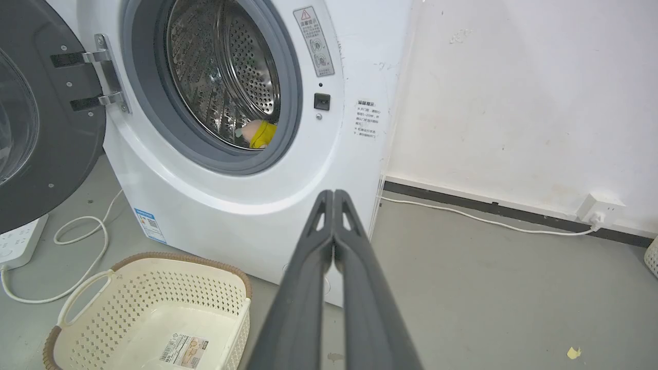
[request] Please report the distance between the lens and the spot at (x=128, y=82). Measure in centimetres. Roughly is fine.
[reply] About 46 cm.
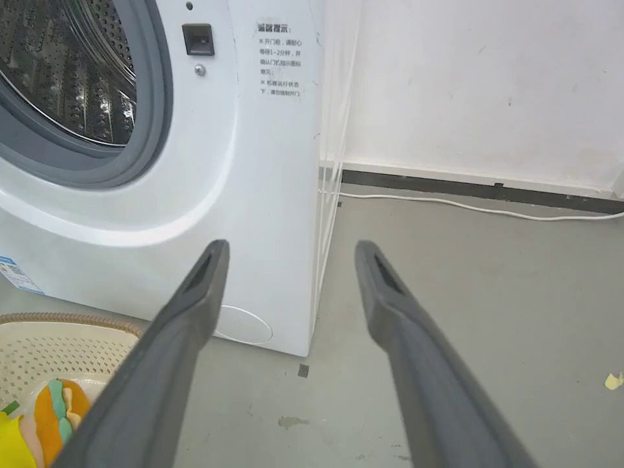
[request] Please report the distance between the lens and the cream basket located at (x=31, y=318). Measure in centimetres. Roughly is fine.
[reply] About 42 cm.
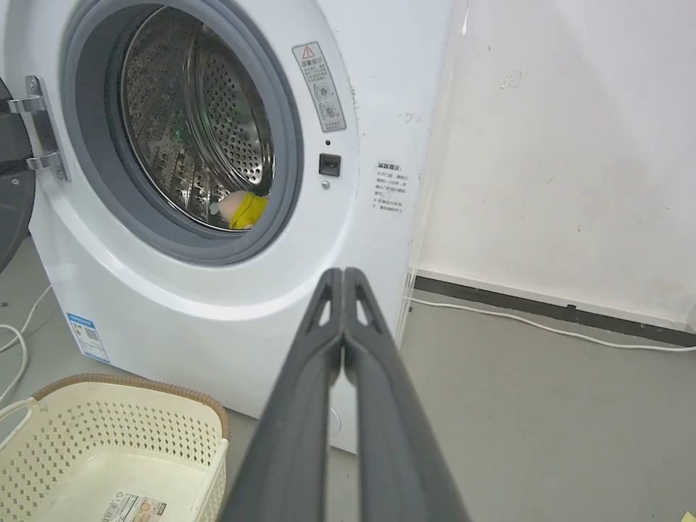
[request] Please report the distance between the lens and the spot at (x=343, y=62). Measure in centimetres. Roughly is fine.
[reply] About 30 cm.
